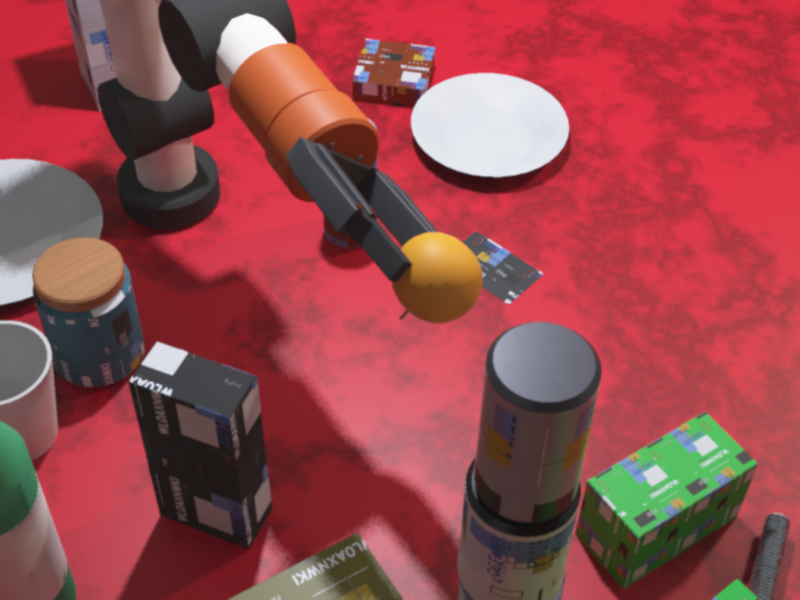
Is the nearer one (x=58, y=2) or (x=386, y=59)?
(x=386, y=59)

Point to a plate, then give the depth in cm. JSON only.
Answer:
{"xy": [489, 124], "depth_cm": 136.7}

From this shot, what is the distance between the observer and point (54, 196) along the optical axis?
1.275 m

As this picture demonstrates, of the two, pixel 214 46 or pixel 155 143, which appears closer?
pixel 214 46

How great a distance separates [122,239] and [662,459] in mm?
576

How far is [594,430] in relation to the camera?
1103 mm

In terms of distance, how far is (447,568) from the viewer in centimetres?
101.1

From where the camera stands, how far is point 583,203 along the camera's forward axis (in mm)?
1293

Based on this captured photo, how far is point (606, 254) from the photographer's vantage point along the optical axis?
1.245 metres

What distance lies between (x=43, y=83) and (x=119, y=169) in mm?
213

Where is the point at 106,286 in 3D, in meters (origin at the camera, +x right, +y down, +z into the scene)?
(-0.244, -0.011, 1.052)

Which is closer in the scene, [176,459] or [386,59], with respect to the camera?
[176,459]

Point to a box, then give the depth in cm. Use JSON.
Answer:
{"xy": [393, 73], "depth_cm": 138.3}

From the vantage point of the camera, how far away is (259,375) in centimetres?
113.9

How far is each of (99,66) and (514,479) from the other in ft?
2.581

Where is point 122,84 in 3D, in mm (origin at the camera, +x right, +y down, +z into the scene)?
(-255, -198, 1161)

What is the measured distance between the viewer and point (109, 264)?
1.069 metres

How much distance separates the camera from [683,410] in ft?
3.672

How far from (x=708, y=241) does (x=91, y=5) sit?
0.666 m
